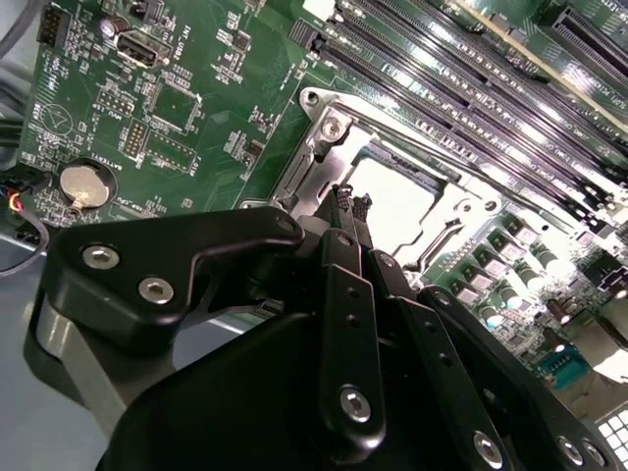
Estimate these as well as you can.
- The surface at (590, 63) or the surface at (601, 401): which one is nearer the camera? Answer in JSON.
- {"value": "surface at (590, 63)"}
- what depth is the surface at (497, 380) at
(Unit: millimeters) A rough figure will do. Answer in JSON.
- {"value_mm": 95}
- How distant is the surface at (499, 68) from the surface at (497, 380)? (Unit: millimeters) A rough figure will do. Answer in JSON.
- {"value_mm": 111}
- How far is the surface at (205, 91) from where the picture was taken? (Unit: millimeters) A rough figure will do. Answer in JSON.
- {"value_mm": 150}
